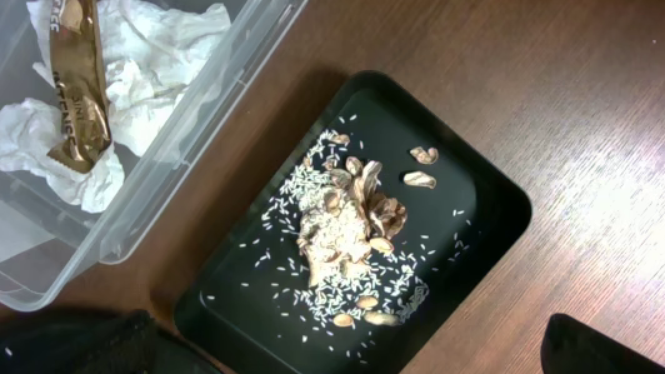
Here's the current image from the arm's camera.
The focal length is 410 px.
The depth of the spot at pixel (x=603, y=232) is 364 millimeters.
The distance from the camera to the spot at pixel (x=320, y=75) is 348 millimeters.
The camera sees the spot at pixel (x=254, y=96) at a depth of 352 millimeters.
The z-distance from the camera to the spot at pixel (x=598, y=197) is 359 millimeters.
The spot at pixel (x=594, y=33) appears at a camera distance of 337 millimeters.
